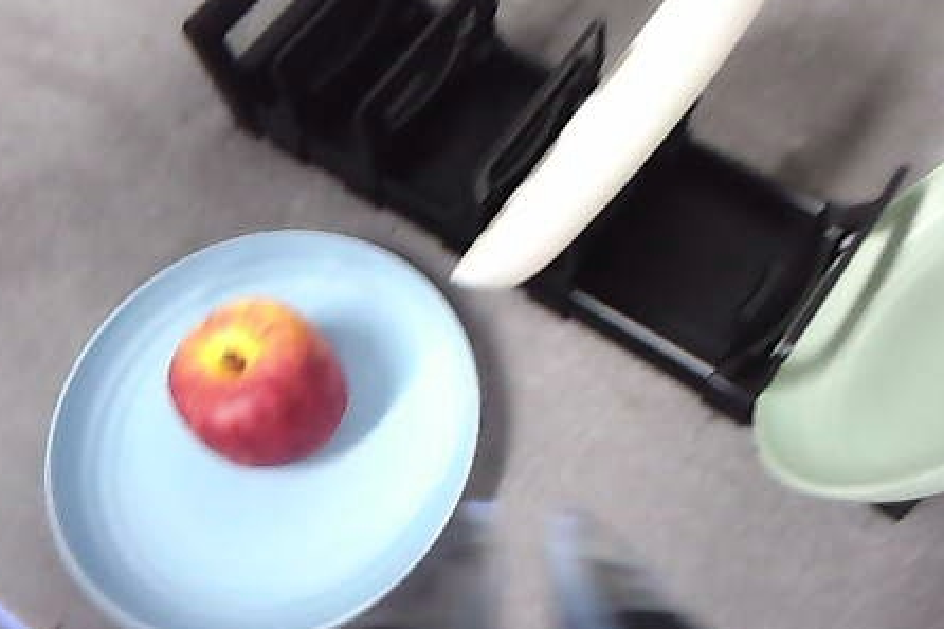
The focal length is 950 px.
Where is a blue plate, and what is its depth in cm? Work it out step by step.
Position in the image: (288, 526)
Edges: (97, 606), (425, 278)
Size in pixels = sqrt((425 - 97)^2 + (606 - 278)^2) = 464 px
Actual size ≈ 20.3 cm
Distance from the camera = focal length * actual size / size in pixels = 950 * 20.3 / 464 = 41.6 cm
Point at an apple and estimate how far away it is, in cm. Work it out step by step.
Position in the image: (259, 384)
Edges: (198, 324), (321, 447)
Size in pixels = sqrt((321 - 198)^2 + (447 - 324)^2) = 174 px
Actual size ≈ 7.4 cm
Distance from the camera = focal length * actual size / size in pixels = 950 * 7.4 / 174 = 40.4 cm
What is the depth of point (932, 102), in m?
0.51
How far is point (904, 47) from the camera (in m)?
0.52
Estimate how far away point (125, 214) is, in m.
0.51
